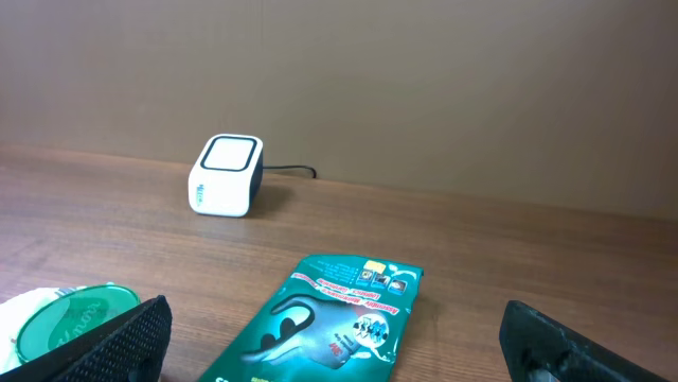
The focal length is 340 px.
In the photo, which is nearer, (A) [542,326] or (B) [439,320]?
(A) [542,326]

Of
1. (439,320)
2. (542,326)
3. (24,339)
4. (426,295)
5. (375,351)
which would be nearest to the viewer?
(542,326)

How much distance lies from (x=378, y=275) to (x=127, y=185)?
46.2cm

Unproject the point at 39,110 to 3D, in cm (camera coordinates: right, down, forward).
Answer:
(-58.7, -15.6, 67.5)

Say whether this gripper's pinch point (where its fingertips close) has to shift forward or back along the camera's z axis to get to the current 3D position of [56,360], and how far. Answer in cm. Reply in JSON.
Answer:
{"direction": "back", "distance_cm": 3.4}

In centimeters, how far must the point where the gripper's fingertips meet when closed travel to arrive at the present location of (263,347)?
22.4

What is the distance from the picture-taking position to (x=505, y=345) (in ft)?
0.301

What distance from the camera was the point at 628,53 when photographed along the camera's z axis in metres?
0.497

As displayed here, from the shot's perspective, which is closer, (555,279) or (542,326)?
(542,326)

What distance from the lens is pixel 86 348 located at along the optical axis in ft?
0.213

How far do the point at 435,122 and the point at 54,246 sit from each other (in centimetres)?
56.8

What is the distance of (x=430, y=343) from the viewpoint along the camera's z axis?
12.68 inches

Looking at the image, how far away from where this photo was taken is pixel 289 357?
0.909ft

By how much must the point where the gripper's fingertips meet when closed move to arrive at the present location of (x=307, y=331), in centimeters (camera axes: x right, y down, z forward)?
(-2.4, 8.9, 20.5)

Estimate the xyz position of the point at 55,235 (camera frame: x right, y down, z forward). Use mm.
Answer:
(-360, 58, 437)

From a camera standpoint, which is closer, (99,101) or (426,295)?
(426,295)

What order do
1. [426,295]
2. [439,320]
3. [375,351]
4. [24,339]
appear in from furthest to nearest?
[426,295] > [439,320] > [375,351] > [24,339]

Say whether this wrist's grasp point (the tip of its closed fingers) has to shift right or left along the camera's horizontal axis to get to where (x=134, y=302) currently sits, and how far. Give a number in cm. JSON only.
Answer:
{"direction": "left", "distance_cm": 13.1}

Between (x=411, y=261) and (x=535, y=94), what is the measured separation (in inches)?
13.39

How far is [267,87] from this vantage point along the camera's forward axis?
1.944 ft

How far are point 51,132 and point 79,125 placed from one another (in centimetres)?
7.2

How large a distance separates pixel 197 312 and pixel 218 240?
12.7 centimetres

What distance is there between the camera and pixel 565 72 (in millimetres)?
519

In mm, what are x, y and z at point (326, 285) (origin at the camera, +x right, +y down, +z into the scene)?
(-9, 98, 351)

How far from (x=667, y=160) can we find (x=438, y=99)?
384mm

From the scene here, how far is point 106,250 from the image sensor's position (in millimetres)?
414

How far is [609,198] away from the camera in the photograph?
591mm
